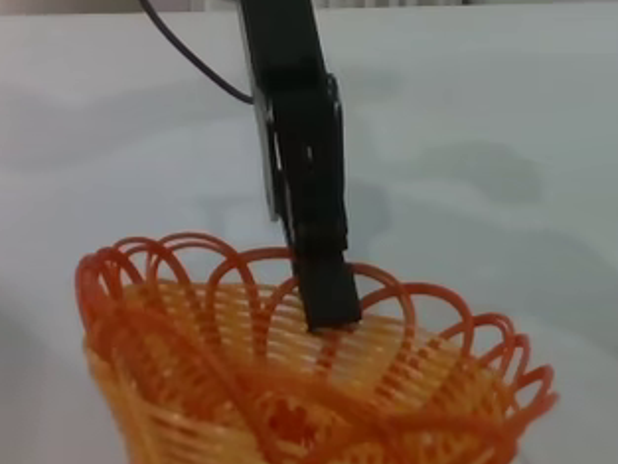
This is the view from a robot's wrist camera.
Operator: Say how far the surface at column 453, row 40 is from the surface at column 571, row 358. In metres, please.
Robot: approximately 0.386 m
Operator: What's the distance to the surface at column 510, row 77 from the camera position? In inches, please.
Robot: approximately 28.9 in
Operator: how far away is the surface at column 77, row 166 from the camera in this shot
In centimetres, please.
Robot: approximately 60.5 cm
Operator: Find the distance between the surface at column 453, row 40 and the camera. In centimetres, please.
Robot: approximately 79.7 cm
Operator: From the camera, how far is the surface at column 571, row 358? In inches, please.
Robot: approximately 17.9 in
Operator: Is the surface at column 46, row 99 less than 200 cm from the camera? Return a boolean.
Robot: true
